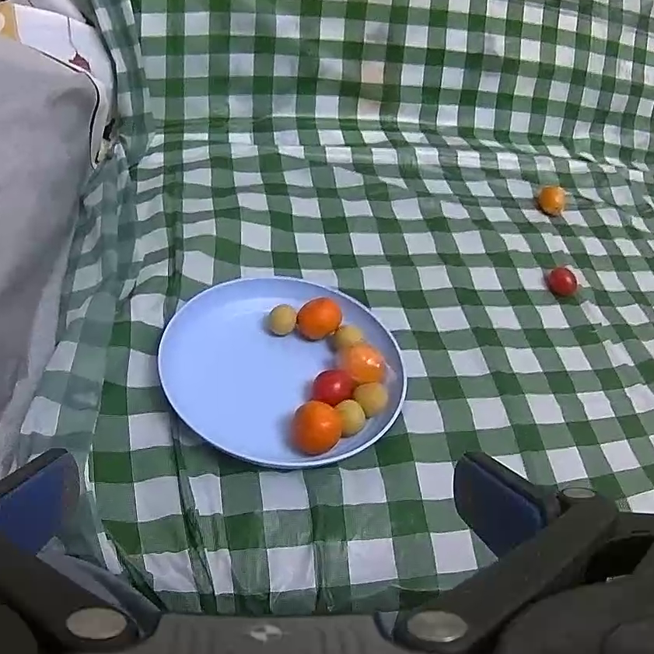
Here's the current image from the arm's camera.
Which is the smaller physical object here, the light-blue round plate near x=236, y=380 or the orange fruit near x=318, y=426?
The orange fruit

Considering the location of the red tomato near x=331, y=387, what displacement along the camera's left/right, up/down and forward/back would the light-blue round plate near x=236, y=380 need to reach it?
Right by 7.4 cm; down by 0.3 cm; back by 2.2 cm

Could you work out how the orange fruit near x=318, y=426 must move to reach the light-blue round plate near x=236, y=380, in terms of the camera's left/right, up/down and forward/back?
Left by 6.1 cm; up by 2.7 cm; forward by 5.7 cm

